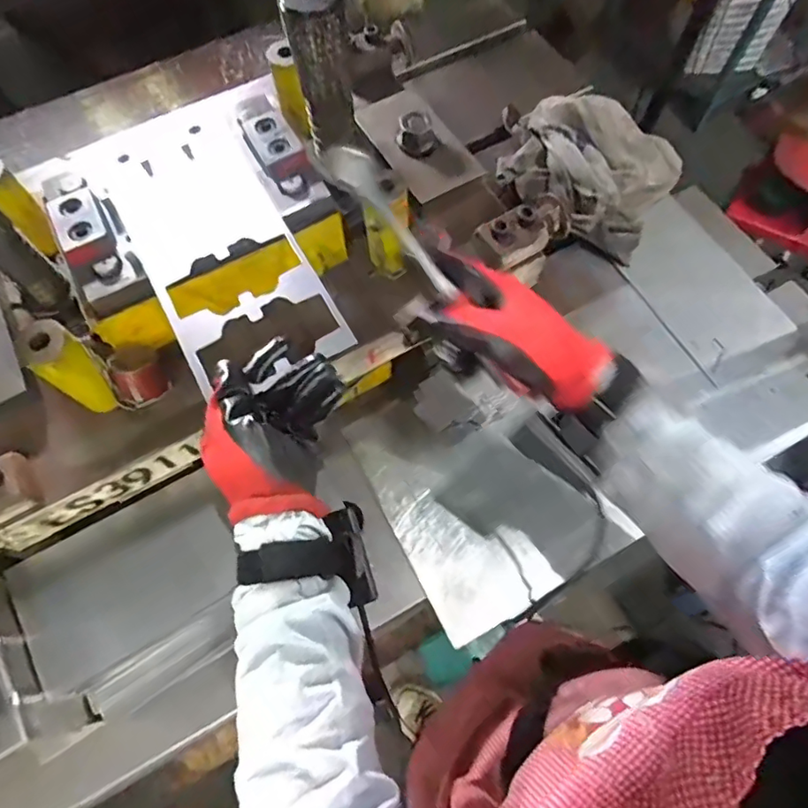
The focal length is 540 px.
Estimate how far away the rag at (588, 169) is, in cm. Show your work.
Endpoints: (503, 109), (656, 202)
True size ≈ 23.4 cm
Size in pixels = √((656 - 503)² + (202 - 109)²) = 179 px
Depth = focal length × true size / size in pixels = 540 × 23.4 / 179 = 70.6 cm
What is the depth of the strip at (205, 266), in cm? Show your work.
Endpoints: (201, 120), (330, 358)
True size ≈ 23.1 cm
Size in pixels = √((330 - 201)² + (358 - 120)²) = 271 px
Depth = focal length × true size / size in pixels = 540 × 23.1 / 271 = 46.0 cm
